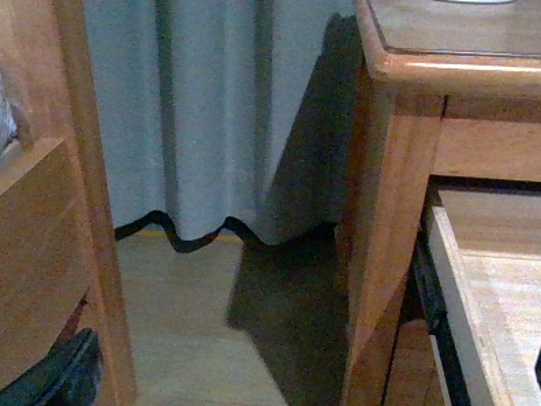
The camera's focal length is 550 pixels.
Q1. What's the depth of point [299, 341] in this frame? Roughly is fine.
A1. 834 mm

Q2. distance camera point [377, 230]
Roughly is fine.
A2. 440 mm

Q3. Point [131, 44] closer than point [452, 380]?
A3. no

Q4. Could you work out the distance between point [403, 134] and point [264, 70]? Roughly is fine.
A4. 514 mm

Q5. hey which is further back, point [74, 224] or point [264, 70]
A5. point [264, 70]

